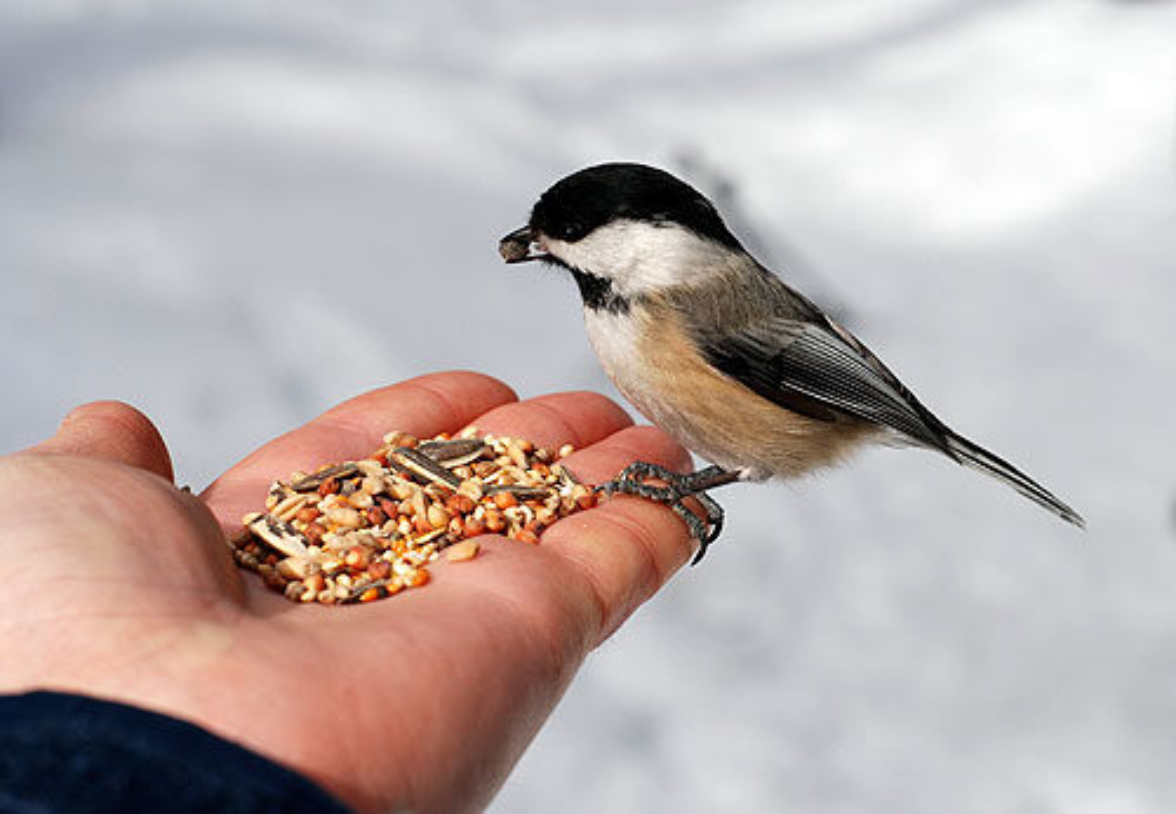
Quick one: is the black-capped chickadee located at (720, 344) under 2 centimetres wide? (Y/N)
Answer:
N.
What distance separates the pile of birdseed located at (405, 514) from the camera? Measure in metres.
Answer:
Around 0.323 metres.
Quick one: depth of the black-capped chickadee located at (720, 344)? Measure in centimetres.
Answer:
Around 33.5 centimetres.
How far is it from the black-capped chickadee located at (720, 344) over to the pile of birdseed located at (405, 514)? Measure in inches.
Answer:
Around 2.6 inches.
